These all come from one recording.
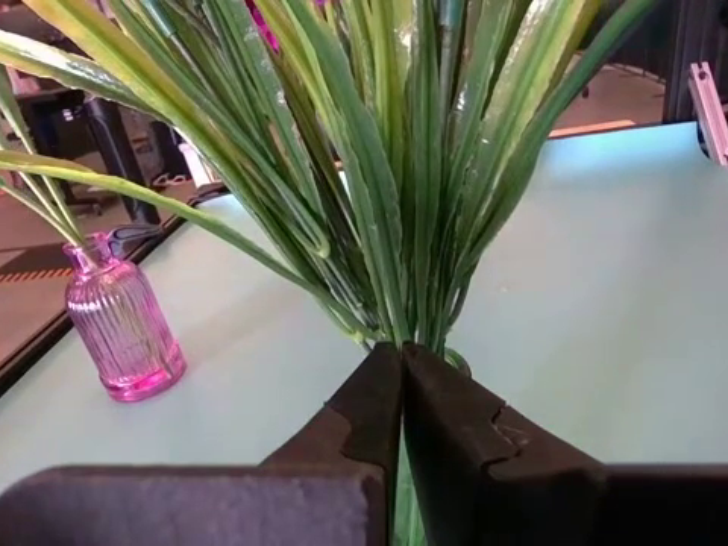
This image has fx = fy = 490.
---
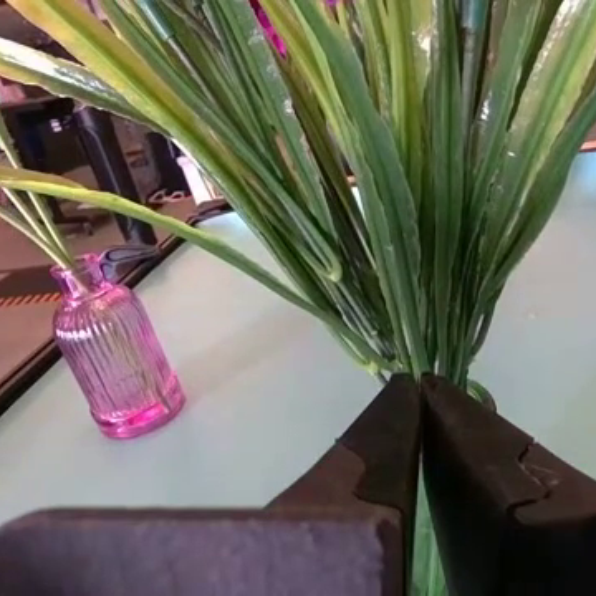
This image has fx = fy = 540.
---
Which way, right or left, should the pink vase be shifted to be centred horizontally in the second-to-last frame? right
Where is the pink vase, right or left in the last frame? left
